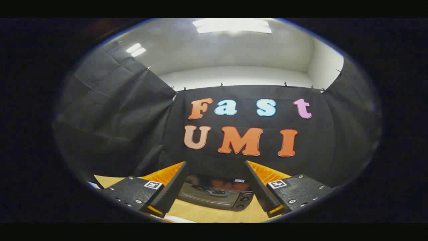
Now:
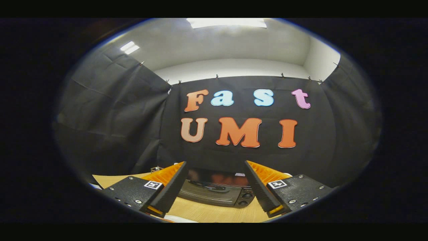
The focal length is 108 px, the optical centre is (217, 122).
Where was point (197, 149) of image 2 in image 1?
[199, 156]
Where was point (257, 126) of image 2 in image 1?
[259, 135]
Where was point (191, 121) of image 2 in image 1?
[195, 128]
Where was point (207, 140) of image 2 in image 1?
[209, 148]
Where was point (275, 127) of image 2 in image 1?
[276, 136]
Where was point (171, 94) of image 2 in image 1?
[176, 101]
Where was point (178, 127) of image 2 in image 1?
[182, 134]
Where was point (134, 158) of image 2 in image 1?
[136, 161]
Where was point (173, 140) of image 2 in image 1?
[176, 146]
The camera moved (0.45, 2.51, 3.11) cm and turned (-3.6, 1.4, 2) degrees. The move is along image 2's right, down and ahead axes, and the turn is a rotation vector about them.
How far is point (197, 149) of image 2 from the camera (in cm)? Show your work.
In image 1: (199, 156)
Lens distortion: too large to triangulate
Depth by eye ≈ 87.3 cm
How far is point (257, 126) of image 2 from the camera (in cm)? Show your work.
In image 1: (259, 135)
Lens distortion: small
Corrected for the turn = (259, 135) rotated by (3.6, -1.4, -2) degrees = (256, 127)
Shift in x = 256 − 257 = -1 px, too small to triangulate
Depth by eye ≈ 77.4 cm
